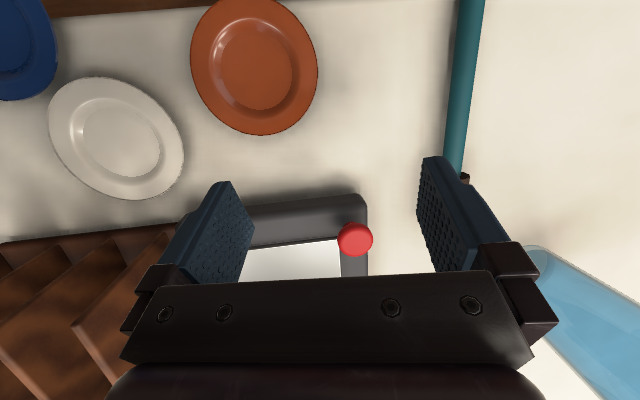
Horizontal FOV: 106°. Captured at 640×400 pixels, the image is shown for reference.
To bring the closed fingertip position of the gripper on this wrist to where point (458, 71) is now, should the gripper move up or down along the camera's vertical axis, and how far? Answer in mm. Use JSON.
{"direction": "up", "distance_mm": 104}

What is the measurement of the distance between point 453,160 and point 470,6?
0.117 meters

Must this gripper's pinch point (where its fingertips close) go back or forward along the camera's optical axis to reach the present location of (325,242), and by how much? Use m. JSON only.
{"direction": "forward", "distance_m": 0.098}

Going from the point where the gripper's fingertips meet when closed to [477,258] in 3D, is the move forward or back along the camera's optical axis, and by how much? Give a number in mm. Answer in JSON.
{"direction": "back", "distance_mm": 57}

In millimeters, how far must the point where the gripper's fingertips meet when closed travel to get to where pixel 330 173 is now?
116

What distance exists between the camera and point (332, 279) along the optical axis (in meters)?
0.066

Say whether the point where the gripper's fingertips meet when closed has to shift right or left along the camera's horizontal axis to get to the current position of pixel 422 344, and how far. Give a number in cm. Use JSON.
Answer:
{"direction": "right", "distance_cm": 1.8}

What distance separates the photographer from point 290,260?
23.4 centimetres

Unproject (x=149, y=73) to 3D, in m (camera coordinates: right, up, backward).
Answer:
(-0.138, 0.102, -0.197)

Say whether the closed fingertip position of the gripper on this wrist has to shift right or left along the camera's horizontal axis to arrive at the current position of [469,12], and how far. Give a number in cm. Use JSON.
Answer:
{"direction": "right", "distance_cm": 10.9}

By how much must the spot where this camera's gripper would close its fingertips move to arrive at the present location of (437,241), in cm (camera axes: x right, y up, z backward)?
(4.6, -1.9, 2.9)

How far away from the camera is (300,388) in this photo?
4.9 centimetres

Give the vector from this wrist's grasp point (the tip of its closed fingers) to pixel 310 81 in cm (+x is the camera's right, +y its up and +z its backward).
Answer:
(-1.1, 9.6, -6.9)

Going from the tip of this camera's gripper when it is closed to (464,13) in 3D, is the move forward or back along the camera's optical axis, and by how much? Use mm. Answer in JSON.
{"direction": "forward", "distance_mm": 54}

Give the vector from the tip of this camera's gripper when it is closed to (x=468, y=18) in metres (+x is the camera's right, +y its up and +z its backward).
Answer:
(0.109, 0.136, -0.053)

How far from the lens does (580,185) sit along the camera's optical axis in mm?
276

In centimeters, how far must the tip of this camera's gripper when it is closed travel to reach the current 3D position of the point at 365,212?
10.4

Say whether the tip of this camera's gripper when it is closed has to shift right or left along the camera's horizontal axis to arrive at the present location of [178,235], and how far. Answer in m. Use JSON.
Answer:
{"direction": "left", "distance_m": 0.062}
